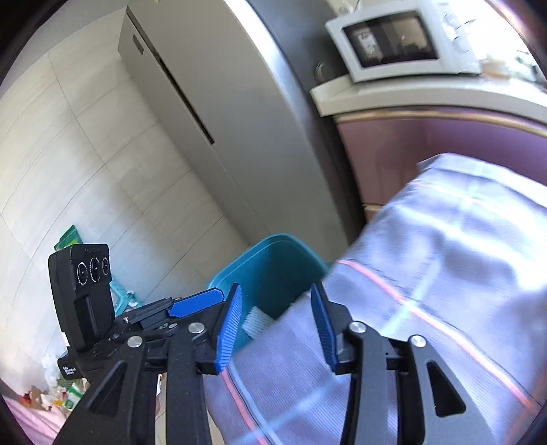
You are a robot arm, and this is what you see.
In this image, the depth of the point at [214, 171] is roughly 41.8 in.
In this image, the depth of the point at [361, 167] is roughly 23.3 in.
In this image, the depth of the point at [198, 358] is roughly 2.5 in.
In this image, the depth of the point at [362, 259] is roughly 7.6 in.
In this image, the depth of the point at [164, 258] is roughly 47.5 in.
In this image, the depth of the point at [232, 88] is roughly 20.8 in.
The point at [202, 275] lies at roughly 55.8 in from the camera.
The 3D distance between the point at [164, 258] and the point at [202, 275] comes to 12.4 in.
